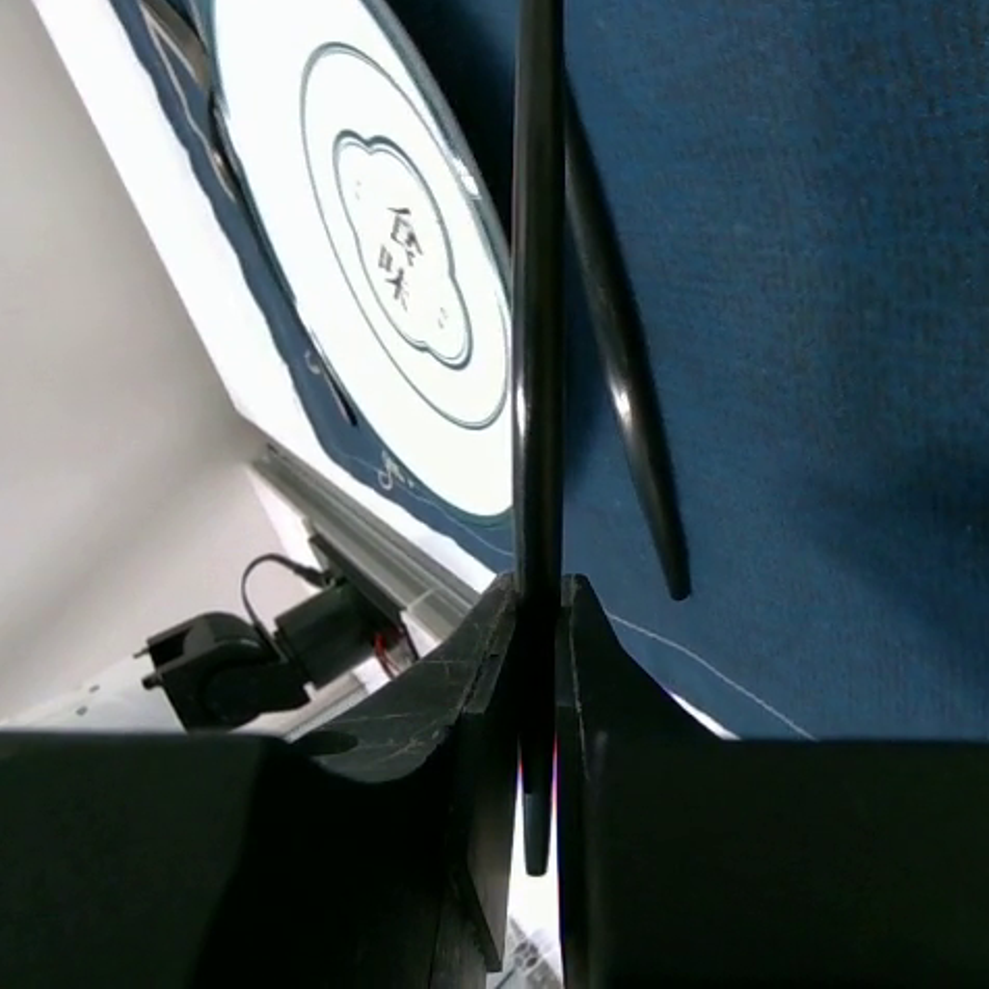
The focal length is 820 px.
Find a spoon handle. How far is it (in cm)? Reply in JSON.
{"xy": [539, 304], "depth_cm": 11.2}
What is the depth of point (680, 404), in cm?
17.3
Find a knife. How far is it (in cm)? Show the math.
Location: (620, 387)
Endpoints: (568, 107), (679, 600)
Apparent size = sqrt((679 - 568)^2 + (600 - 107)^2) = 505 px
Physical size: about 11.8 cm
Depth = focal length * physical size / apparent size = 820 * 11.8 / 505 = 19.2 cm
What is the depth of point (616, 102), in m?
0.14
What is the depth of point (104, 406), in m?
0.74
